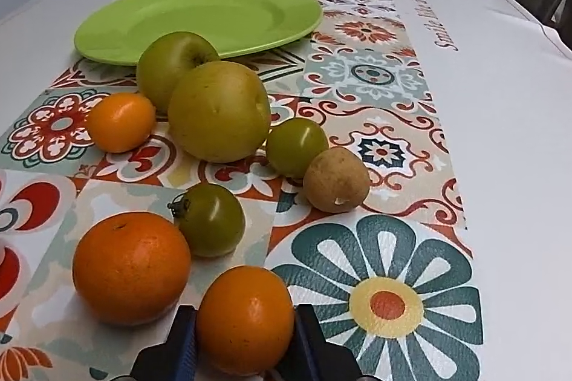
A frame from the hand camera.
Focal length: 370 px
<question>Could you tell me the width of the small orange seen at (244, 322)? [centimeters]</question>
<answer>2.9 centimeters</answer>
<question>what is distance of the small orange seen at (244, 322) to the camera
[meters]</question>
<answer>0.101 meters</answer>
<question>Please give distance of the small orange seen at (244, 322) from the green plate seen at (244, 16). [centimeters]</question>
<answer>30.9 centimeters</answer>
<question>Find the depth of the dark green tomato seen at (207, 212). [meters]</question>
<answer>0.137 meters</answer>
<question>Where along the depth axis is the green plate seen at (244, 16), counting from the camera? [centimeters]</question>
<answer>31.9 centimeters</answer>
